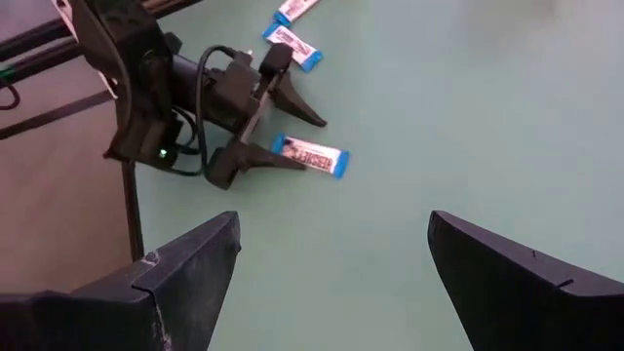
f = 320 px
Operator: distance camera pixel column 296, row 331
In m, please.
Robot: about 0.349 m
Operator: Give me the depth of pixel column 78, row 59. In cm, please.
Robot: about 53.4 cm
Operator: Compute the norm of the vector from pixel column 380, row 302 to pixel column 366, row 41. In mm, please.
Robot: about 331 mm
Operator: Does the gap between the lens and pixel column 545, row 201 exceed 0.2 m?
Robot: yes
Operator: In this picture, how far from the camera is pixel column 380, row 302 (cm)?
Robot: about 34.1 cm
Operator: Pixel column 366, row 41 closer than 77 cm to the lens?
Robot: yes
